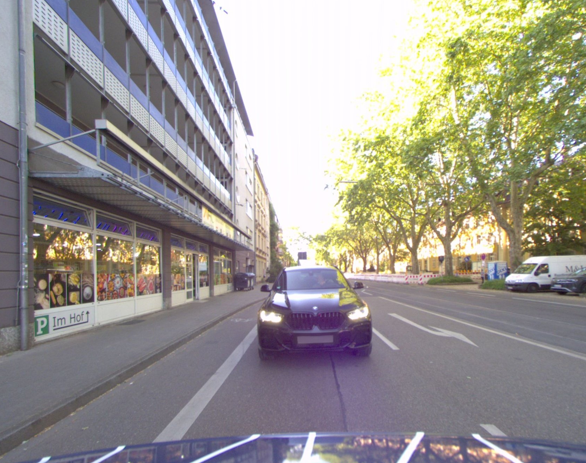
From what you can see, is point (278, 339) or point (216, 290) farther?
point (216, 290)

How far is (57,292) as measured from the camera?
6.94 m

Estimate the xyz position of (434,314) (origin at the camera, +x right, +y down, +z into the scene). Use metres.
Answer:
(5.21, 3.03, 11.04)

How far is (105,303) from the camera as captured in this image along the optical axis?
28.0 ft

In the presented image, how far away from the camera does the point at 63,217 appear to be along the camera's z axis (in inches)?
342

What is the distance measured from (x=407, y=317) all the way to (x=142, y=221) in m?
9.24

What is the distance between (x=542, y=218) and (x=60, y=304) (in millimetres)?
40302

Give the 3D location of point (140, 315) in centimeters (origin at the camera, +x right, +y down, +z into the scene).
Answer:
(-483, 273, 1029)

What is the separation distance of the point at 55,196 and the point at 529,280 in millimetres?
23393

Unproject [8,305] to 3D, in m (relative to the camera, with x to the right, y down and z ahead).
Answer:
(-4.83, 1.30, 5.67)

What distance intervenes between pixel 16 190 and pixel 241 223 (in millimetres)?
22380

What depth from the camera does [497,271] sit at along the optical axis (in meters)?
27.2

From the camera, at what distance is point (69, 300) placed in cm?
730

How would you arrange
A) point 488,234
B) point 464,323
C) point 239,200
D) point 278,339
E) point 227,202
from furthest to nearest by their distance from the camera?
1. point 488,234
2. point 239,200
3. point 227,202
4. point 464,323
5. point 278,339

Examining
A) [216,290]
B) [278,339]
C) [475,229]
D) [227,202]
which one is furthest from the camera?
[475,229]

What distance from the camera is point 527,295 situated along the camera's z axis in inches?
721

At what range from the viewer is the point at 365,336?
16.5 ft

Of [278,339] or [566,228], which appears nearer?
[278,339]

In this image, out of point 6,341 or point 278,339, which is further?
point 6,341

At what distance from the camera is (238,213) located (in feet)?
89.2

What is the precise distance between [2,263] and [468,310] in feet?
44.2

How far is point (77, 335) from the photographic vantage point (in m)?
7.39

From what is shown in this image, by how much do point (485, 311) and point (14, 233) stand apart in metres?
13.5
